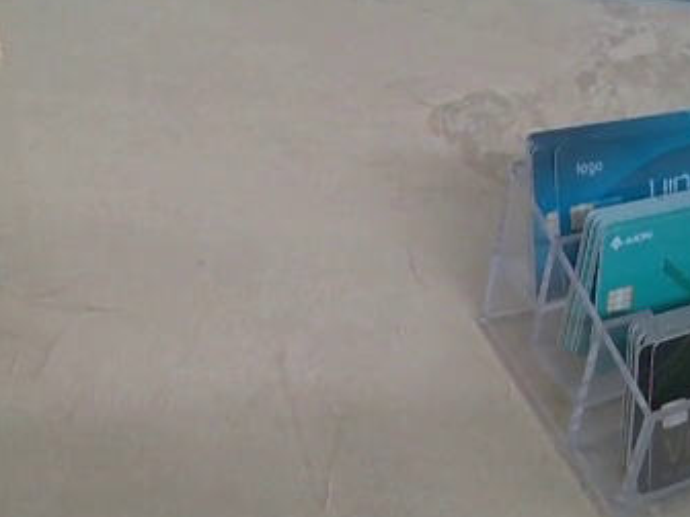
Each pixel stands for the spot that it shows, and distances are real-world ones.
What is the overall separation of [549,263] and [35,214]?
7.83 inches

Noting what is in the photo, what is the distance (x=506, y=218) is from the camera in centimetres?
29.6

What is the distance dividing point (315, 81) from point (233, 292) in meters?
0.148

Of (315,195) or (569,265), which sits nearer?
(569,265)

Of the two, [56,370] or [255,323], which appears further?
[255,323]

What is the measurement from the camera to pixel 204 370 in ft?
0.930

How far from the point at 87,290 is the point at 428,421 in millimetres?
135

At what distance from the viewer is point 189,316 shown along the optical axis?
0.298 meters

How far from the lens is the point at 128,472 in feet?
0.824

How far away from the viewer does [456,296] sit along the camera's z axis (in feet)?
1.085

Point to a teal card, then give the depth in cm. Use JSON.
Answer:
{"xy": [678, 261], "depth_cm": 29.2}

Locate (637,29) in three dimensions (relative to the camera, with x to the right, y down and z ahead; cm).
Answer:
(18.2, -14.2, 51.2)

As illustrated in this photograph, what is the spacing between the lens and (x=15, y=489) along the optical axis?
240mm

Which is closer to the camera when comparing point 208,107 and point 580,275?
point 580,275

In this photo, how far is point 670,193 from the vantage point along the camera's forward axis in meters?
0.292

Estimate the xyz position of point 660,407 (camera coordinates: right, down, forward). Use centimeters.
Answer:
(10.4, 4.9, 26.3)

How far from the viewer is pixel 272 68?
16.24 inches

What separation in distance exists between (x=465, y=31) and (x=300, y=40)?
10.1 cm

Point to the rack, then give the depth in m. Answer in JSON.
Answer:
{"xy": [602, 421], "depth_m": 0.295}

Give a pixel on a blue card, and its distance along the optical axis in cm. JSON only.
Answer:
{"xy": [633, 165], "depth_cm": 30.2}
